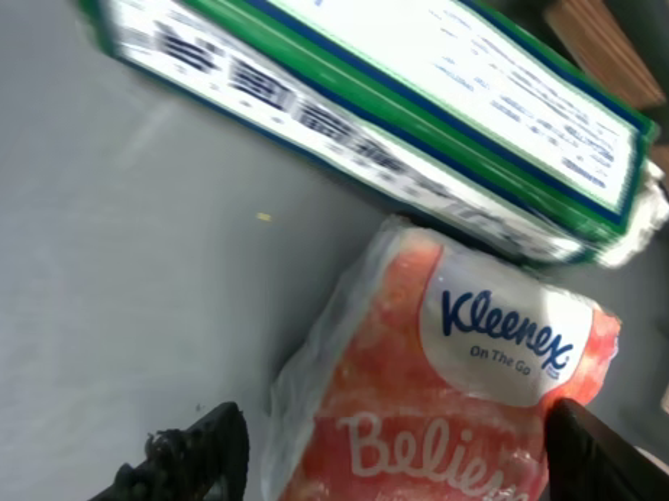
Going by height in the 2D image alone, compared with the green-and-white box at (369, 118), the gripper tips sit lower.
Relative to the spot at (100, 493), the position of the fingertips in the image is higher.
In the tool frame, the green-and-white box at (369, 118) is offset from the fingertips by 0.4 cm to the left, 6.1 cm up and 0.0 cm forward.
